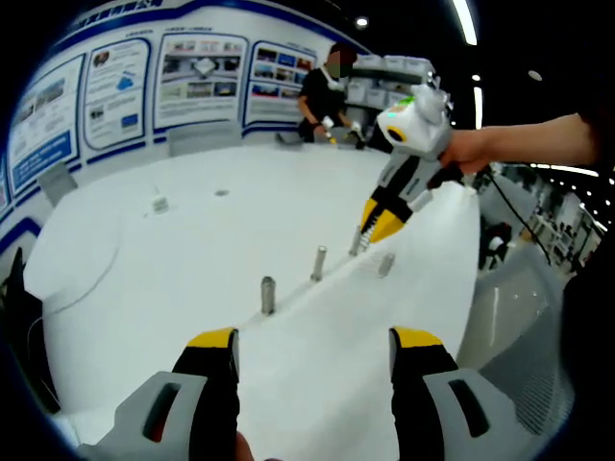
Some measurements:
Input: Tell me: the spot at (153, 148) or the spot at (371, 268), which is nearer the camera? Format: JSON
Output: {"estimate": "spot at (371, 268)"}
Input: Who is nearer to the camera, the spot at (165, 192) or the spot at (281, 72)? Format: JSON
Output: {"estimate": "spot at (165, 192)"}
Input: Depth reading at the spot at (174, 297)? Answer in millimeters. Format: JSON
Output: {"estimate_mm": 220}
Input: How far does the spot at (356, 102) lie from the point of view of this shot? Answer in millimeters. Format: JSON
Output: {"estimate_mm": 2156}
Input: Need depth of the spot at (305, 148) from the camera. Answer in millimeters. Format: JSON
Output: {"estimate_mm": 1155}
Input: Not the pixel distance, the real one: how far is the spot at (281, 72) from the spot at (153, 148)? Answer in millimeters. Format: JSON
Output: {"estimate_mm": 1665}
